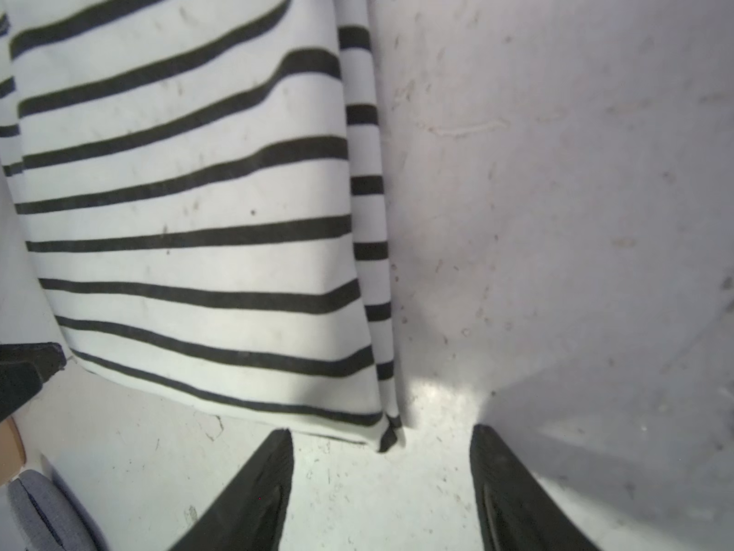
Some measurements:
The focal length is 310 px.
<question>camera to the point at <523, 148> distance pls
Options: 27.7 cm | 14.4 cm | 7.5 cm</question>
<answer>7.5 cm</answer>
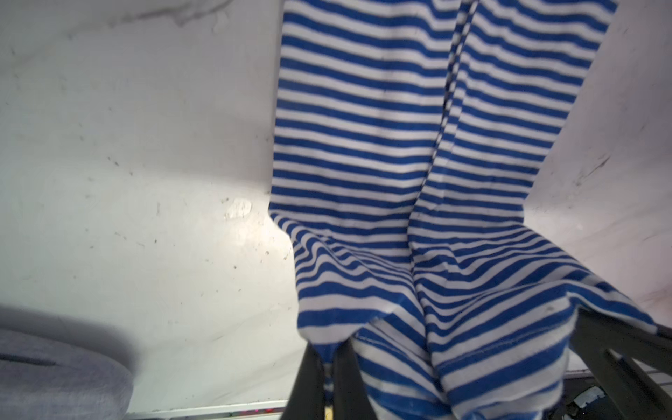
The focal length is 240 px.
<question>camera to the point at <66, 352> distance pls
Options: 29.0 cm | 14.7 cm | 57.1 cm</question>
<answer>14.7 cm</answer>
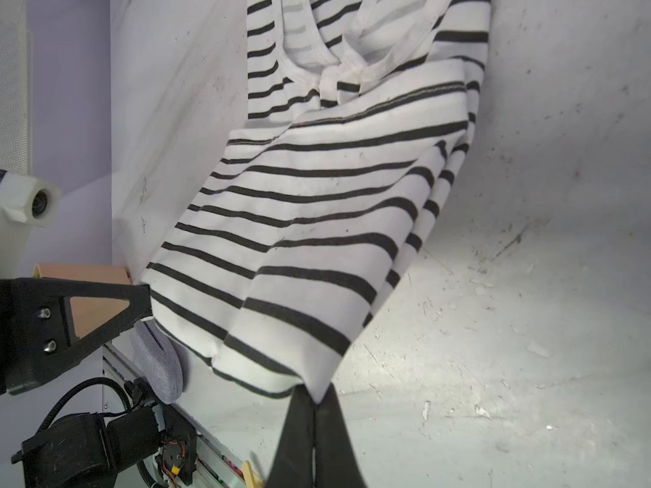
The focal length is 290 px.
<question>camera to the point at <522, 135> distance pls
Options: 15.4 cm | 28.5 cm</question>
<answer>15.4 cm</answer>
